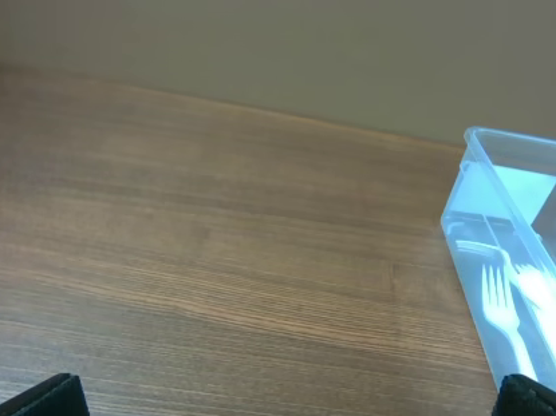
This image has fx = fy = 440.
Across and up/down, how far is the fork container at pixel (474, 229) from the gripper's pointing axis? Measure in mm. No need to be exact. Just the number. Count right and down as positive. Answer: (+154, +80)
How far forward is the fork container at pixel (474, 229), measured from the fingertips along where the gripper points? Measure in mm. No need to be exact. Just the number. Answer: 265
